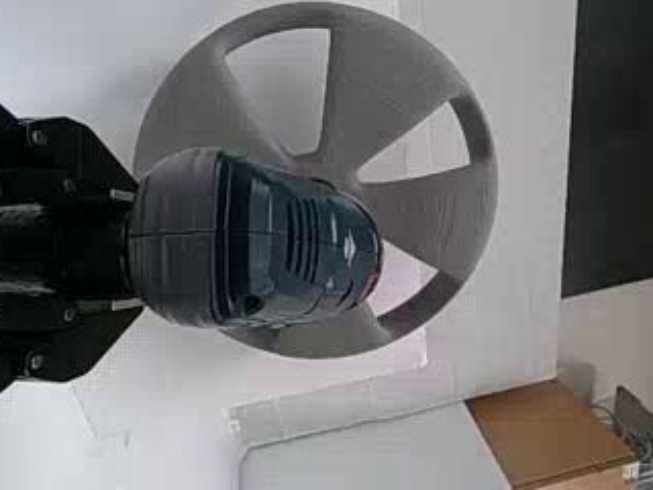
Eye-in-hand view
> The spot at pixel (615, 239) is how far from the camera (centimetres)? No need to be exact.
126 cm
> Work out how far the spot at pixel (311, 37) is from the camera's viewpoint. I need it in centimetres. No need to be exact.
39 cm
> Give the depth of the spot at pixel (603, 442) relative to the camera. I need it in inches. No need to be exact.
46 in
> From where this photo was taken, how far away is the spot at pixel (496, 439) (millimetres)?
1210 mm
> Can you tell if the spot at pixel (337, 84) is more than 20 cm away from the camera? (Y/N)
Y
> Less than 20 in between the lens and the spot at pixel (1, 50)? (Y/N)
Y
